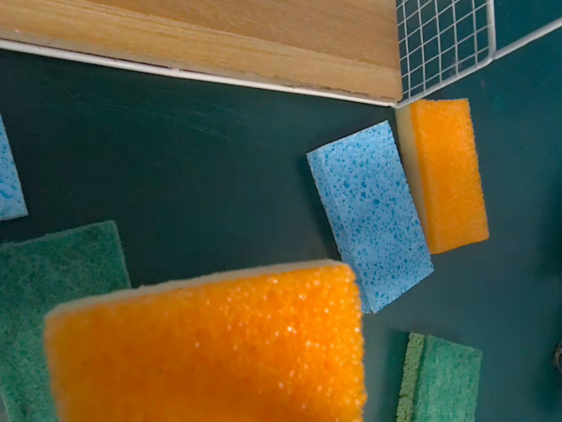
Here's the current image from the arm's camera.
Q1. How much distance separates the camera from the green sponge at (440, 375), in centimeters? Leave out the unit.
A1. 29

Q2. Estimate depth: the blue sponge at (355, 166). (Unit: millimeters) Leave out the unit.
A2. 270

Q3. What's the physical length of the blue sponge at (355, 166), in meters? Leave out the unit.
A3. 0.12

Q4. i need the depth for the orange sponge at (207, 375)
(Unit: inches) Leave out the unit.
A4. 3

